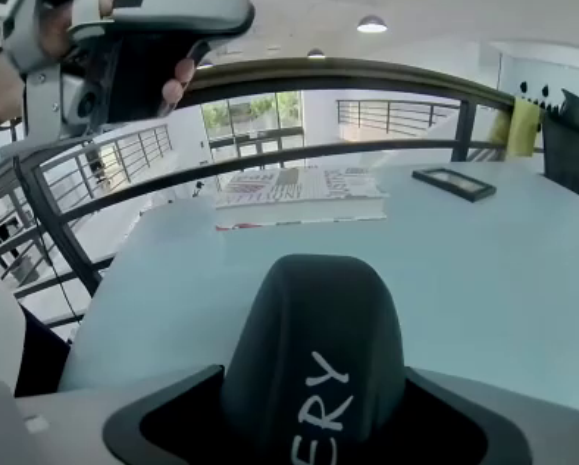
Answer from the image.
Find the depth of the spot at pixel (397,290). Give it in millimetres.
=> roughly 184 millimetres
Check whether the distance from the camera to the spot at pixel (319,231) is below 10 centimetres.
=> no
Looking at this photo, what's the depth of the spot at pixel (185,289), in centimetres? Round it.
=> roughly 22 centimetres
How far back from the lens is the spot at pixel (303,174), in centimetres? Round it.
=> roughly 39 centimetres
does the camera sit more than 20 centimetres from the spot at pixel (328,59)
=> yes
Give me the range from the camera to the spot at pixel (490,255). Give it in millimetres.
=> roughly 205 millimetres
